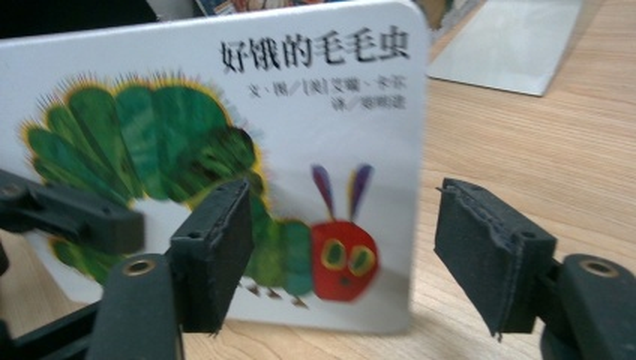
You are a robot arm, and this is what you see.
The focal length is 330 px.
How far back from the lens is the spot at (528, 138) in meters? 0.189 m
i need the depth for the spot at (84, 74)
(Unit: meters) 0.109 m
Which of the spot at (507, 243) and the spot at (446, 137) is at the greater distance from the camera? the spot at (446, 137)
The spot at (494, 69) or the spot at (134, 72), farther from camera? the spot at (494, 69)
what's the real distance the spot at (507, 243) to the spot at (494, 69)
(Unit: meters) 0.209 m
Not the pixel distance, the real one: how far is the spot at (336, 324) from the spot at (528, 138) in meters? 0.152 m
please estimate depth for the spot at (336, 324)
(Unit: meters) 0.144 m
How far is it from the spot at (446, 137) over to the spot at (84, 74) in meters? 0.189 m
